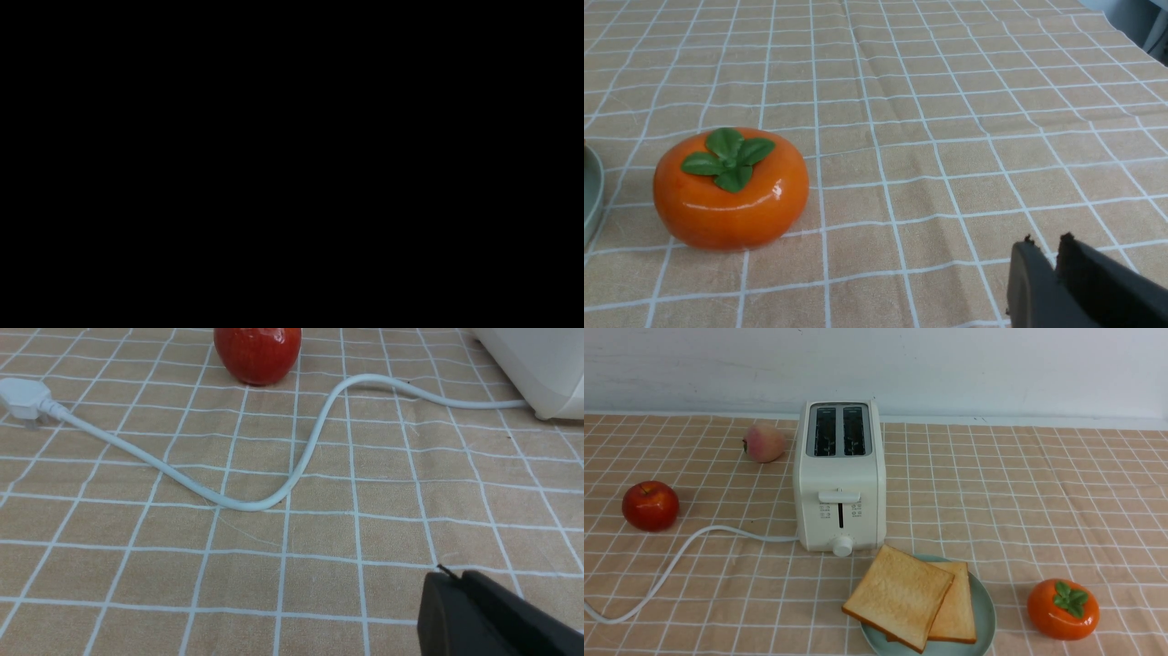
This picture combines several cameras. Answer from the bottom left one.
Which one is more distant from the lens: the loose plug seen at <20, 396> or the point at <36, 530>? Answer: The loose plug seen at <20, 396> sits farther back.
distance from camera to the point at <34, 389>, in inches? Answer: Maybe 12.0 in.
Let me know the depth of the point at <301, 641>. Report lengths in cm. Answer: 20.5 cm or so.
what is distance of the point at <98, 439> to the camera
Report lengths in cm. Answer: Its depth is about 29.4 cm.
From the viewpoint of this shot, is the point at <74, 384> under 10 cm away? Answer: no
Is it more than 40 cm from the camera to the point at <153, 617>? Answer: no
